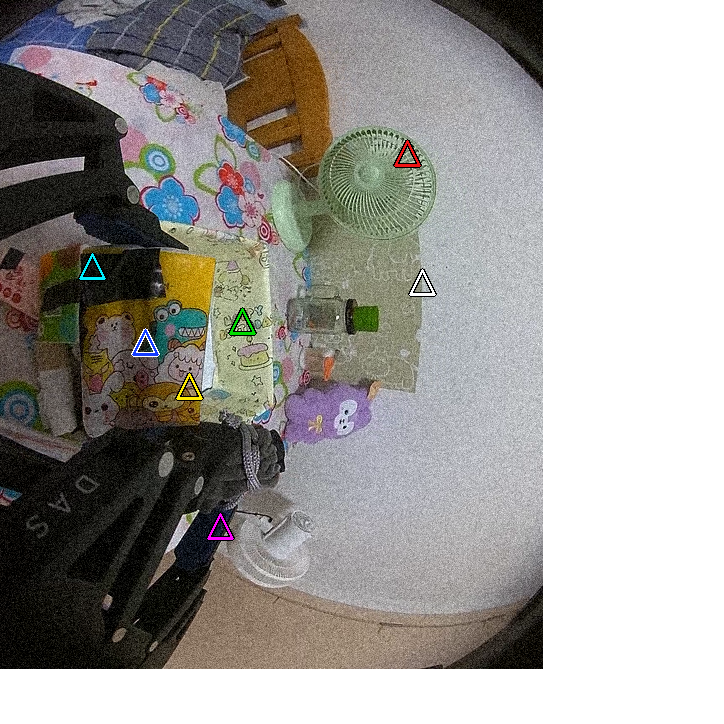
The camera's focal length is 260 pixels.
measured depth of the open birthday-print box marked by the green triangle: 12 inches
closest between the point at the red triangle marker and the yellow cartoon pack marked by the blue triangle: the yellow cartoon pack marked by the blue triangle
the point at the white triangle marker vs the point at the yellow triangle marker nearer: the point at the yellow triangle marker
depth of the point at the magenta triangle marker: 4 inches
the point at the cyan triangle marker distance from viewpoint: 3 inches
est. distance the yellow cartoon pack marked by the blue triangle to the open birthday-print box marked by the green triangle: 9 inches
